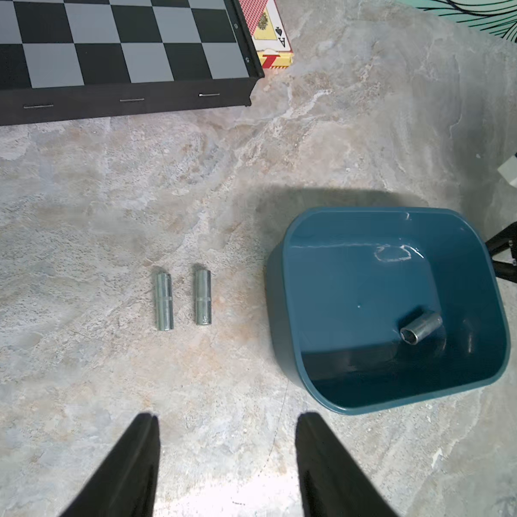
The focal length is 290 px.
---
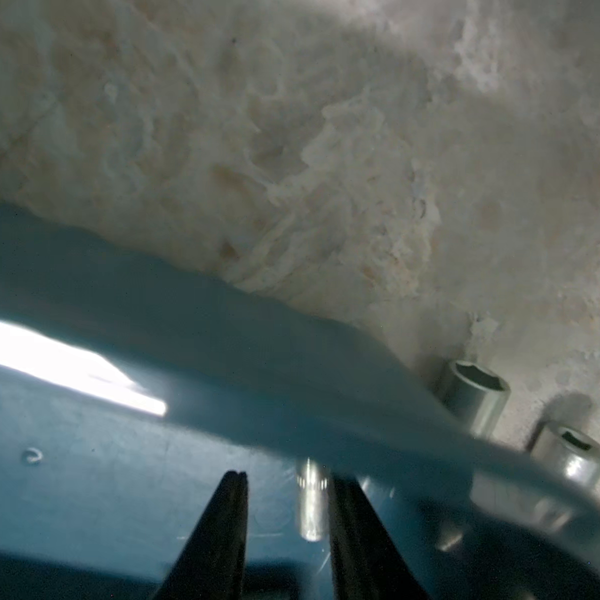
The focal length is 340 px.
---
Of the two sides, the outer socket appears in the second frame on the right.
